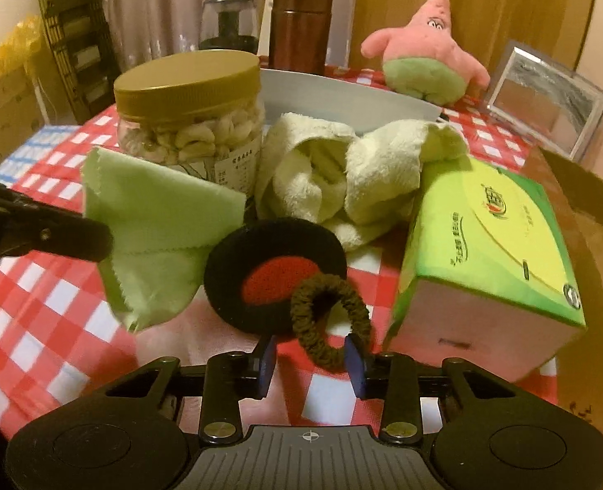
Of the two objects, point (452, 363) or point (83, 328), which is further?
point (83, 328)

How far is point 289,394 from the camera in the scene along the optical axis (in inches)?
6.23

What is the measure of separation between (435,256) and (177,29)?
197.5cm

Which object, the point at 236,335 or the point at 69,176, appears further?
the point at 69,176

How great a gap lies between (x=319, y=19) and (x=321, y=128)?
42.2cm

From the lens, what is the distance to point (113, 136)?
367 millimetres

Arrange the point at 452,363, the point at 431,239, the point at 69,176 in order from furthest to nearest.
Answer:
the point at 69,176 → the point at 431,239 → the point at 452,363

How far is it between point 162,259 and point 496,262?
0.541 feet

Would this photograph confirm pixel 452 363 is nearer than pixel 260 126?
Yes

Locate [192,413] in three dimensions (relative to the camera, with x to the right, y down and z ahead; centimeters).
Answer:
(-5.7, 8.6, 13.7)

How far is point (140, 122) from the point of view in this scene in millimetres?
145

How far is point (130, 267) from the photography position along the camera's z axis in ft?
0.460

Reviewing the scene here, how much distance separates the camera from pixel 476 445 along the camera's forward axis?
1.70 inches

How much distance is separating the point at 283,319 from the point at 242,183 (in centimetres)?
8.9

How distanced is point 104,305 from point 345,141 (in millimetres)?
208

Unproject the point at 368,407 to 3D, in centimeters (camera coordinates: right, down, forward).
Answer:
(3.7, 9.0, 15.3)

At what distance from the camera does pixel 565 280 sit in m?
0.113

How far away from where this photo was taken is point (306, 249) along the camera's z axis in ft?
0.610

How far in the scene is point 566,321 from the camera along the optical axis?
0.333 ft

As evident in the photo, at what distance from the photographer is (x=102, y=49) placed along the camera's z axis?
154.0 cm

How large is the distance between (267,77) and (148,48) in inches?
78.71

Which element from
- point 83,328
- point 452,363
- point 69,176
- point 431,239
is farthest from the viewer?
point 69,176

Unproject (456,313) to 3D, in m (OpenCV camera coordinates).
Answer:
(0.070, 0.030, 0.126)
